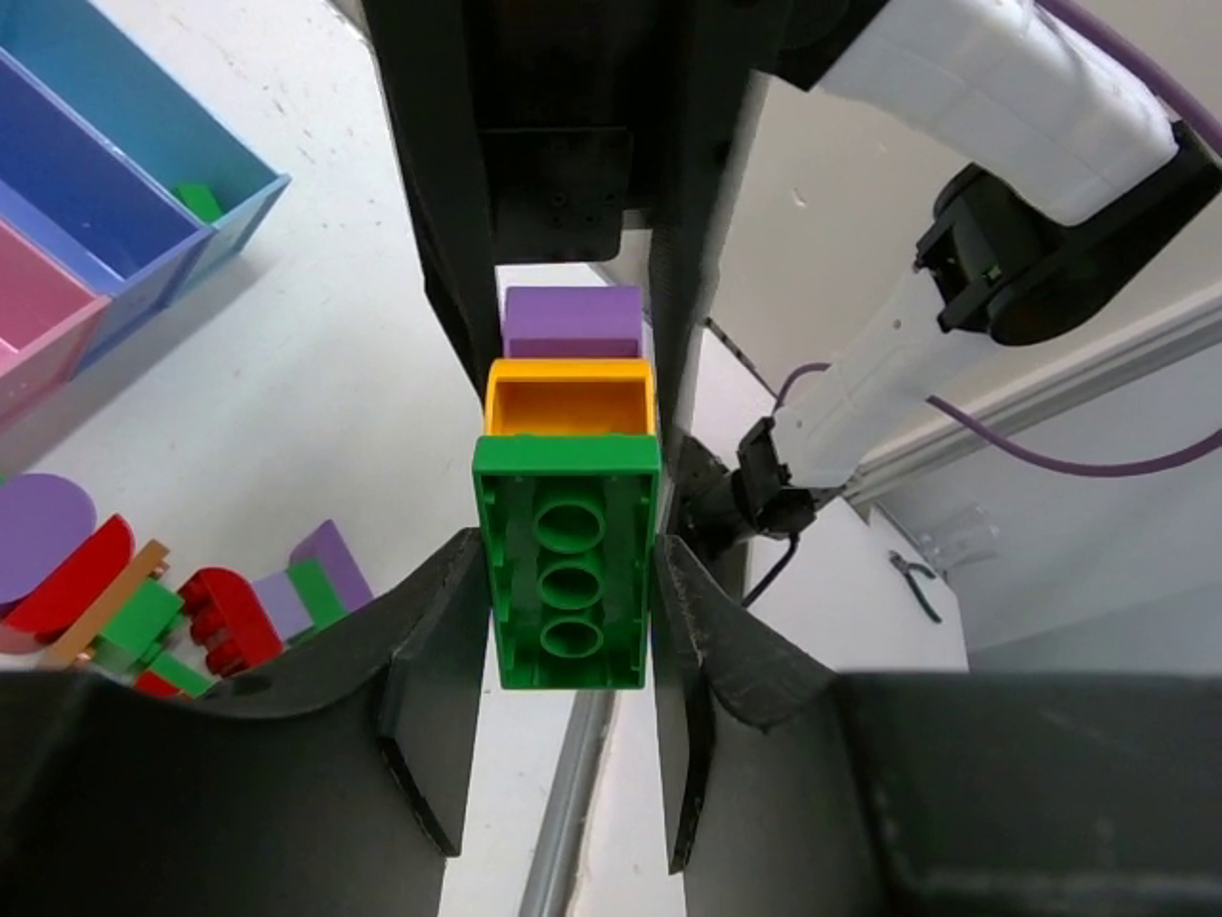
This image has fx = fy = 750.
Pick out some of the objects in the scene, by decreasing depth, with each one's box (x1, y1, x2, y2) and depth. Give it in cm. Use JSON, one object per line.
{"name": "blue plastic bin", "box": [0, 0, 288, 285], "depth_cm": 41.6}
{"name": "blue plastic bin", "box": [0, 59, 212, 359], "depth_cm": 38.6}
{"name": "red toy block", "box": [179, 567, 284, 676], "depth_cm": 34.8}
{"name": "pink plastic bin", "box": [0, 222, 109, 428], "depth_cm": 34.2}
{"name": "purple round block", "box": [0, 474, 97, 615], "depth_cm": 31.3}
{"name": "red toy block", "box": [4, 516, 136, 642], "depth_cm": 30.7}

